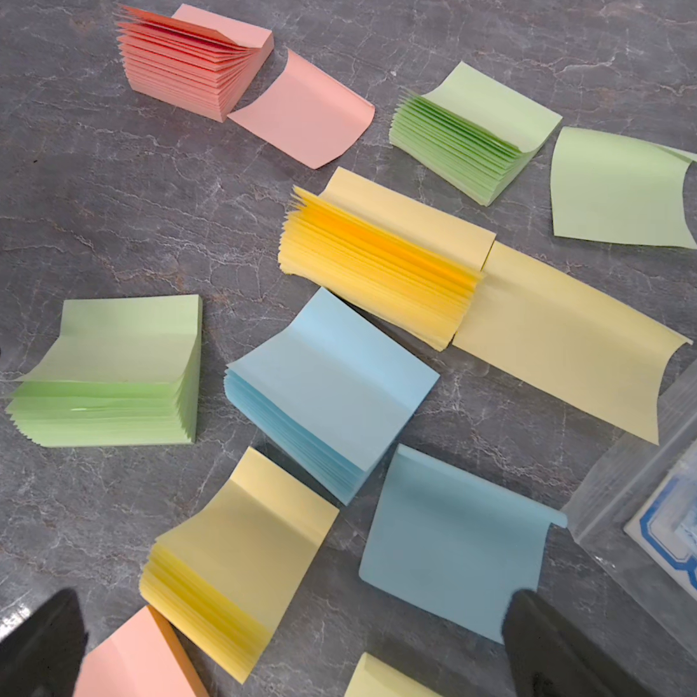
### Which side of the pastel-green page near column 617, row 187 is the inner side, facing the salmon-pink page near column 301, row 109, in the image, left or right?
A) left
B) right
A) left

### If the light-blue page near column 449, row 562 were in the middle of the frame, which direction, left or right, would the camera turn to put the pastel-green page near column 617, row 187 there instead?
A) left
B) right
B) right

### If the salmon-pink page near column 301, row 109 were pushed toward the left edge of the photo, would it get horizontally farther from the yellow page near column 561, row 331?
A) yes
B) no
A) yes

